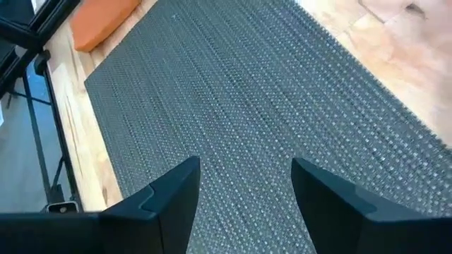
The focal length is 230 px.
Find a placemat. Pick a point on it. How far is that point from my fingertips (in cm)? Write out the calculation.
Where the fingertips would meet: pixel (247, 166), depth ≈ 10.9 cm
Placemat: pixel (233, 106), depth ≈ 29.2 cm
Ahead = object depth - fingertip depth = 29.2 - 10.9 = 18.3 cm
Right of the fingertips ≈ 0.0 cm
Down from the fingertips ≈ -4.6 cm
Total distance = √(ahead² + right² + down²) = √(18.3² + 0.0² + (-4.6)²) = 18.9 cm
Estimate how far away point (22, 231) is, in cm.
3.5
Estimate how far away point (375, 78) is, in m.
0.23
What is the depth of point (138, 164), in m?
0.35
